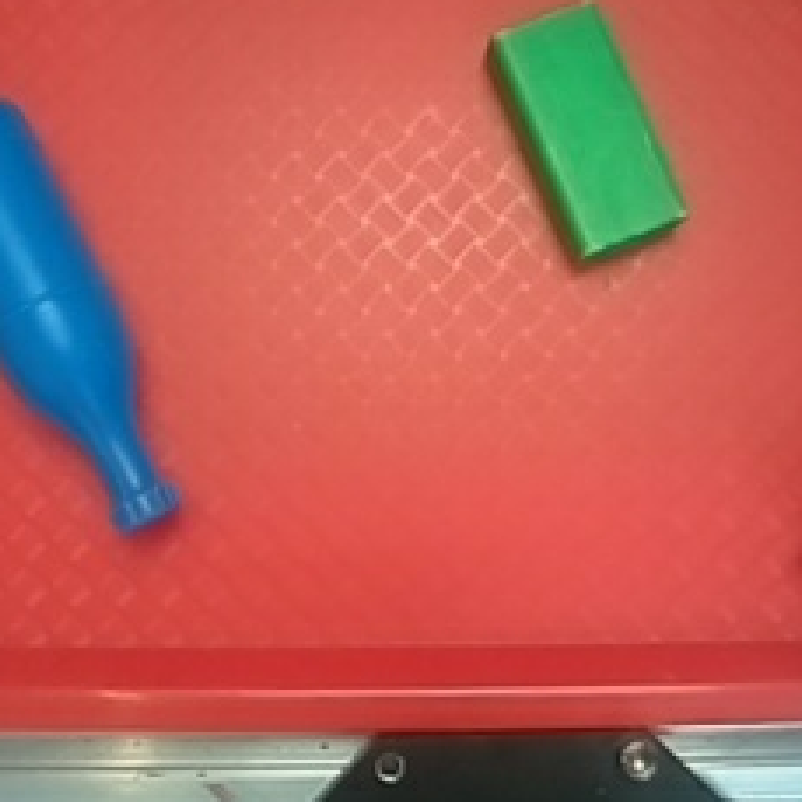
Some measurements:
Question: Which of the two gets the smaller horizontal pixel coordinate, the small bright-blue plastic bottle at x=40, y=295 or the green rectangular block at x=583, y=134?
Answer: The small bright-blue plastic bottle

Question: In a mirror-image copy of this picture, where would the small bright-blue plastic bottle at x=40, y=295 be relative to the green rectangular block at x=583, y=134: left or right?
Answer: Right

